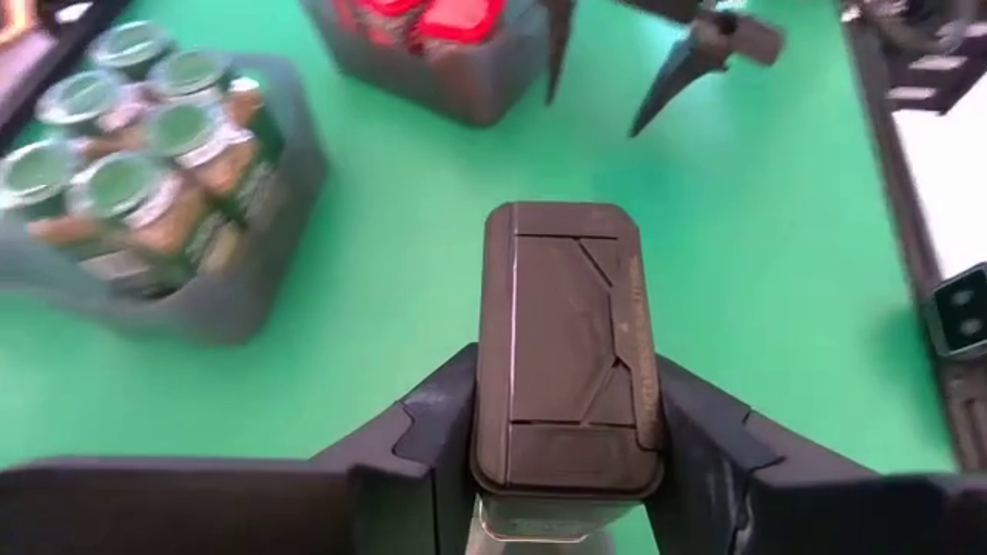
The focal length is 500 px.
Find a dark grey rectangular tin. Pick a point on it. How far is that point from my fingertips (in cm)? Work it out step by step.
Where the fingertips would meet: at (544, 370), depth: about 11.0 cm
Dark grey rectangular tin: at (569, 370), depth: about 8.4 cm
Forward = object depth - fingertip depth = 8.4 - 11.0 = -2.6 cm
Right of the fingertips: about 0.2 cm
Down from the fingertips: about -0.4 cm
Straight-line distance = sqrt(forward^2 + right^2 + down^2) = sqrt((-2.6)^2 + 0.2^2 + (-0.4)^2) = 2.6 cm
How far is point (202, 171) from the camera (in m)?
0.279
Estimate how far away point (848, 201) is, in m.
0.363
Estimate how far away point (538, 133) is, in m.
0.408
